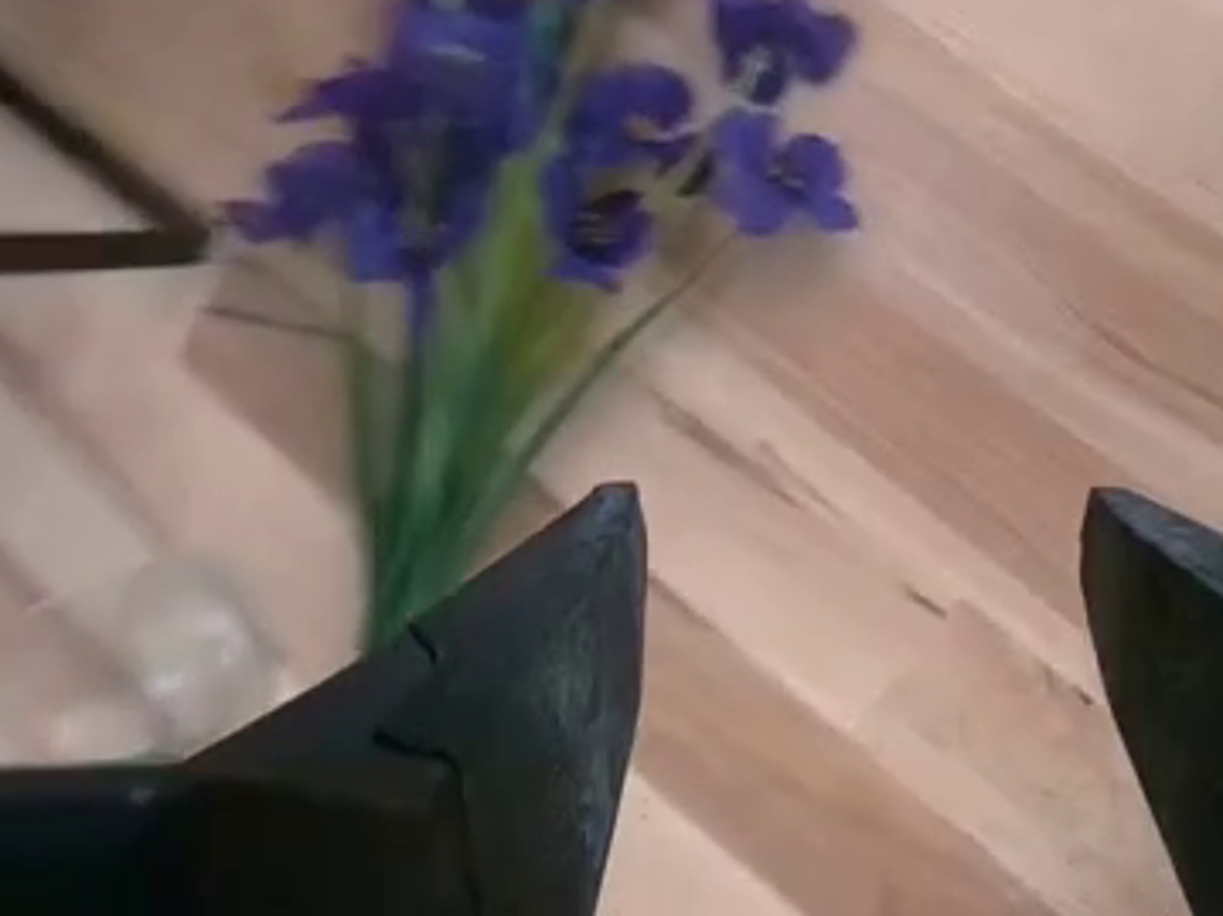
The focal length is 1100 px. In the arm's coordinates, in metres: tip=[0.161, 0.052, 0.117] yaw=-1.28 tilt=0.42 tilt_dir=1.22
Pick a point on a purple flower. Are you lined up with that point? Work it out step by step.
Purple flower: pixel (781, 42)
Spot straight below the gripper: (1042, 358)
Offset right in the picture ≈ -0.058 m
Offset up in the picture ≈ 0.067 m
Picture right, in the arm's axes = (cos(yaw), sin(yaw)) = (cos(-1.28), sin(-1.28)) = (0.287, -0.958)
Picture up, in the arm's axes = (-sin(yaw), cos(yaw)) = (0.958, 0.287)
Move = offset right * picture right + offset up * picture up = -0.058 * (0.287, -0.958) + 0.067 * (0.958, 0.287) = (0.048, 0.075) m
New position = tip + move = (0.161, 0.052) + (0.048, 0.075) = (0.209, 0.127) m
Distance to move = sqrt(0.048^2 + 0.075^2) = 0.089 m
Lined up (within 0.02 m)? 0.089 >= 0.02, so no
